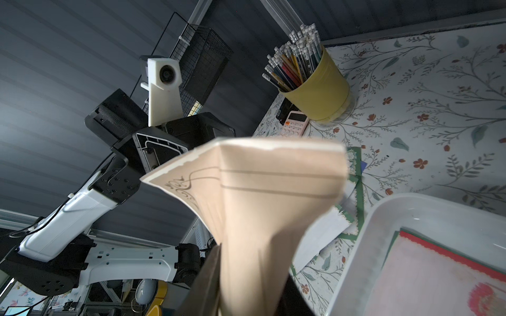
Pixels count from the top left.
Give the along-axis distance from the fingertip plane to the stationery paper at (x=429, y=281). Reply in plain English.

To be level with the stationery paper at (x=429, y=281), the gripper must still advance 2.9 in.

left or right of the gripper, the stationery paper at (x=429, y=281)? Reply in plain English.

For alignment with the stationery paper at (x=429, y=281), the direction of travel is right.

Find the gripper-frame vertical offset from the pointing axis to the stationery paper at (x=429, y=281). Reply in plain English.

The up/down move of the end effector in its own frame that lines it up with the stationery paper at (x=429, y=281) is 5.8 in down.

